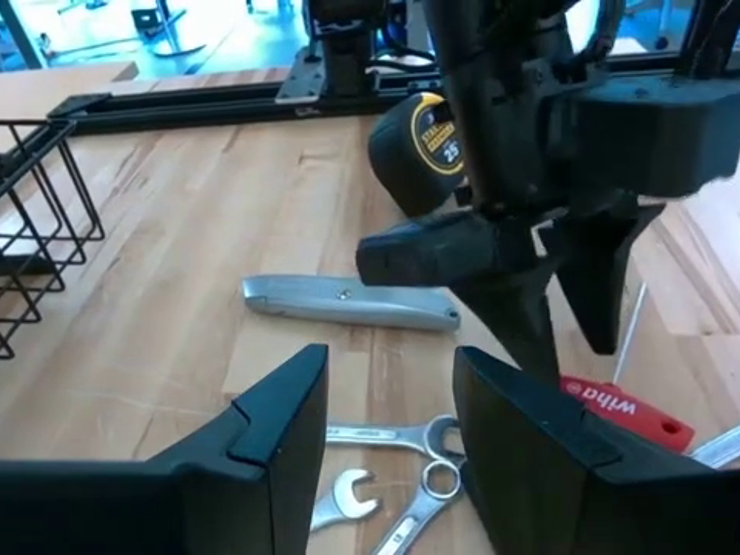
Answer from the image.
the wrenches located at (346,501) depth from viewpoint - 9.3 inches.
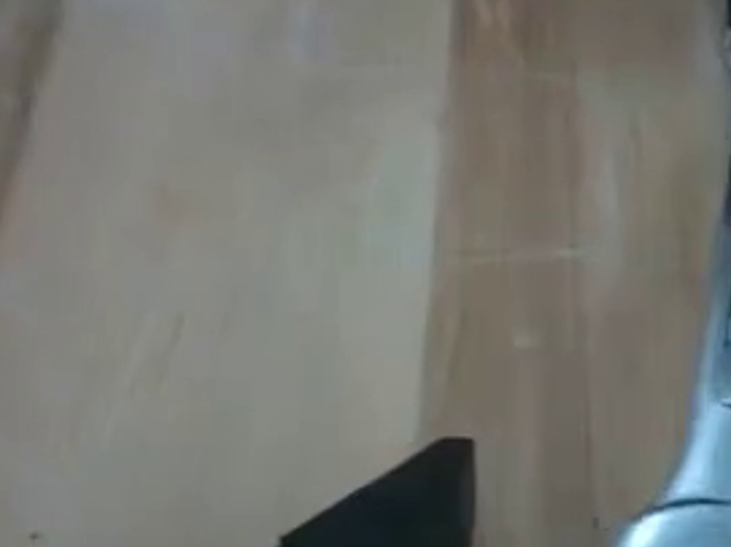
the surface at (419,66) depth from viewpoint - 6.3 inches.
